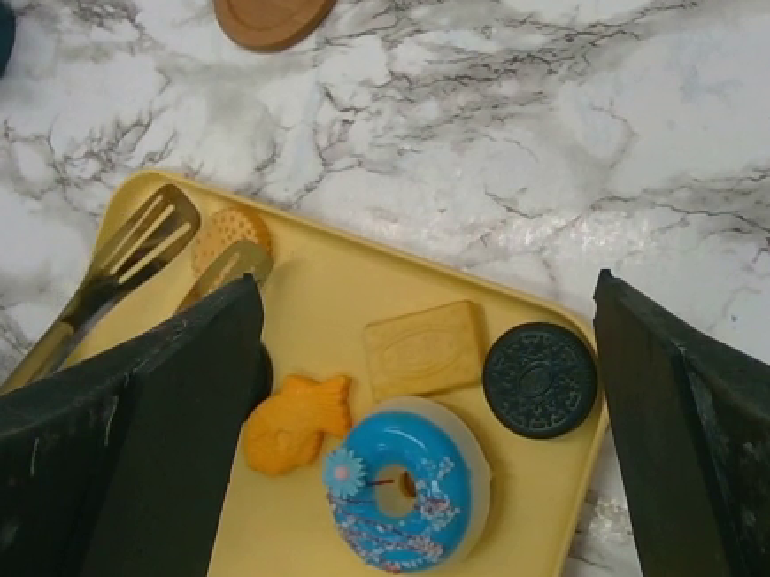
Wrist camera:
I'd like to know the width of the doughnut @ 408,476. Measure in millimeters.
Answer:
66 millimeters.
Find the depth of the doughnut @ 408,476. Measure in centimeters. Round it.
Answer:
28 centimeters.
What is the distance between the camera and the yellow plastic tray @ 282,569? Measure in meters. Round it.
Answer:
0.32 meters.
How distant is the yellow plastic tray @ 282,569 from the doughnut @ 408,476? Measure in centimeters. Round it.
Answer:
10 centimeters.
